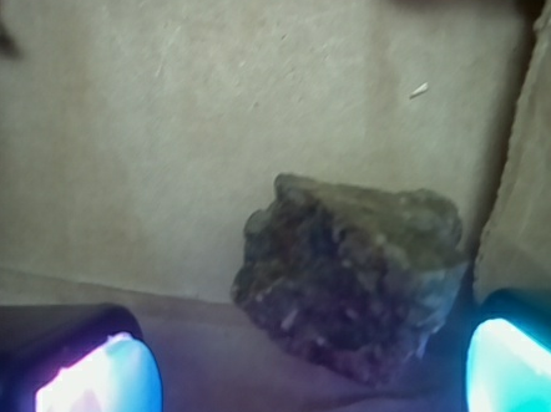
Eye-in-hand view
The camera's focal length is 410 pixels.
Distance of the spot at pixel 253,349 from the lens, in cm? Its depth is about 8.3cm.
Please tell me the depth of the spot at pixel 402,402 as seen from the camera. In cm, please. 8.3cm from the camera.
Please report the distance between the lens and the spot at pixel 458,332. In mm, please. Estimated at 81mm.
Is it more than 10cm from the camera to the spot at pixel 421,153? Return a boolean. false
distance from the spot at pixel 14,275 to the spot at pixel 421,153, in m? Straight line: 0.085m.
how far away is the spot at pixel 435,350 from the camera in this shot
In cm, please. Its depth is about 8.1cm.
